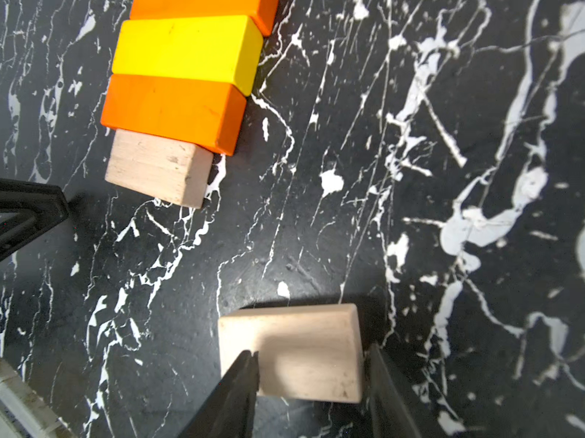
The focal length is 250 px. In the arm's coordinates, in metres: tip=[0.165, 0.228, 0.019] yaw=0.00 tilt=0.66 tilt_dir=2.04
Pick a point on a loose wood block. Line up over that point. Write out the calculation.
Loose wood block: pixel (299, 338)
Where the gripper would land: (315, 361)
Error right in the picture ≈ -0.004 m
Error up in the picture ≈ 0.009 m
Picture right, in the arm's axes = (cos(yaw), sin(yaw)) = (cos(0.00), sin(0.00)) = (1.000, 0.000)
Picture up, in the arm's axes = (-sin(yaw), cos(yaw)) = (0.000, 1.000)
Move = error right × picture right + error up × picture up = -0.004 × (1.000, 0.000) + 0.009 × (0.000, 1.000) = (-0.004, 0.009) m
Goal = tip + move = (0.165, 0.228) + (-0.004, 0.009) = (0.161, 0.237) m
Length of the move = √((-0.004)² + 0.009²) = 0.010 m
Lined up before the move (within 0.02 m)? 0.010 < 0.02, so yes
